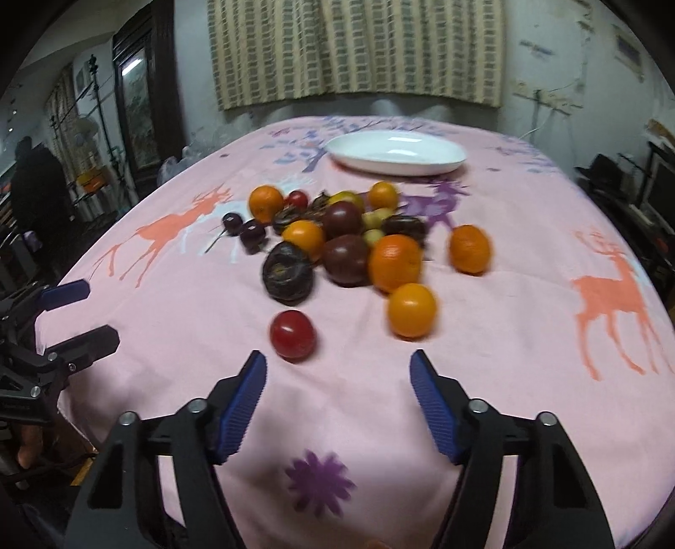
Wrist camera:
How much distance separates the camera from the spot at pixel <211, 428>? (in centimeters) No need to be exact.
6 centimeters
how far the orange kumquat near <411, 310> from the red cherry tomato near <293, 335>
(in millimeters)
73 millimeters
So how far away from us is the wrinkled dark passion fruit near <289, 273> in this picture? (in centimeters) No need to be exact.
19 centimeters
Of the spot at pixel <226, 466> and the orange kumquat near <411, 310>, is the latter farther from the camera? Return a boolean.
true
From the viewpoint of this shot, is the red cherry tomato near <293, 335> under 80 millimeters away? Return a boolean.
false
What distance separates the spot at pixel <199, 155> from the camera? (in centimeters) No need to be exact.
117 centimeters
